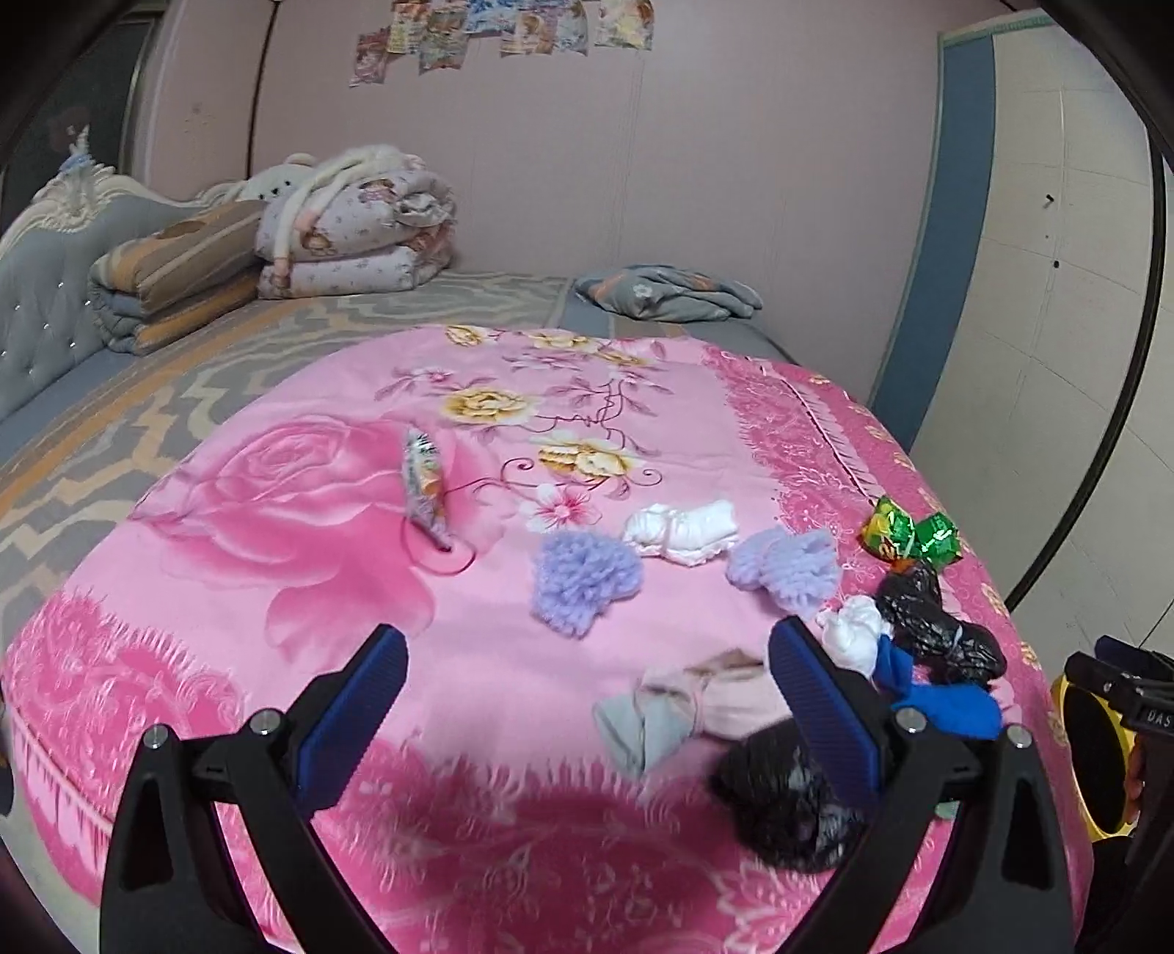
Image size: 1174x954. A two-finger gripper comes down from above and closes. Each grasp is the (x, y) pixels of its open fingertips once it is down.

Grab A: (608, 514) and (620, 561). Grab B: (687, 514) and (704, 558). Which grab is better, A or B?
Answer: B

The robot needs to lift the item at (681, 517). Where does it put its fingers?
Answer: [[677, 503], [682, 553]]

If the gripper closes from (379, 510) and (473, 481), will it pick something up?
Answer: Yes

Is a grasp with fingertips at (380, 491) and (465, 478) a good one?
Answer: Yes

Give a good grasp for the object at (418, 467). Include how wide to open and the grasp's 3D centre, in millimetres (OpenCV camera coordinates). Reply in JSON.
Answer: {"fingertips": [[392, 491], [455, 484]], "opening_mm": 50, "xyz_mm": [-125, -10, 330]}

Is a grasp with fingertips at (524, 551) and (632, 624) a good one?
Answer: Yes

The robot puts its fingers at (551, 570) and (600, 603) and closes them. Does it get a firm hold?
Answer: No

